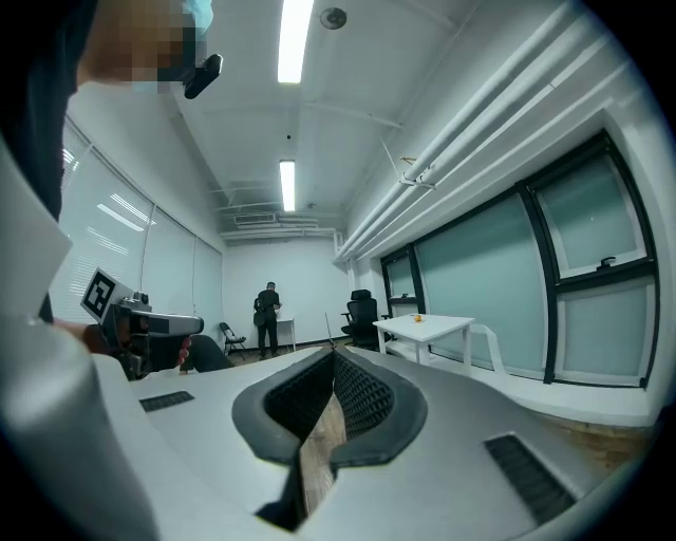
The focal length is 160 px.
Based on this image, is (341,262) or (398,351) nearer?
(398,351)

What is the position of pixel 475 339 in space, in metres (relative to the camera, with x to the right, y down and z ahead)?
(1.615, 0.832, 1.429)

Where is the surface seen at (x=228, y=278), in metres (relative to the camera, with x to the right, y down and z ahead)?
(-2.627, 0.239, 3.426)

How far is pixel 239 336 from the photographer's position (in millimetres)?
3234

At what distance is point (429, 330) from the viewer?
114.0 cm

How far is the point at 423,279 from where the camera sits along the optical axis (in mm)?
2301

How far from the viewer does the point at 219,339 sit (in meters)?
2.717

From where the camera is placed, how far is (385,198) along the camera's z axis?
5.228 feet

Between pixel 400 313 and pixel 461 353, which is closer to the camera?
pixel 461 353

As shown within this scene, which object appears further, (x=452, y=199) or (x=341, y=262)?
(x=341, y=262)

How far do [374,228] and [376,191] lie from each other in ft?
2.713

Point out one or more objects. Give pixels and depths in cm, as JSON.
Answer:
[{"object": "table", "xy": [437, 325], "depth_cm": 119.9}]

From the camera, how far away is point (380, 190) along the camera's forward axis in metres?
2.454

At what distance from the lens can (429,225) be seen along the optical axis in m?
1.753

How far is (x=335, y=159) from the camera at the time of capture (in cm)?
242.0

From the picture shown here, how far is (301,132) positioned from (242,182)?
5.498ft

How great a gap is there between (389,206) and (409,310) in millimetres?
1886

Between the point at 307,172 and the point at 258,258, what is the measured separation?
2392 mm
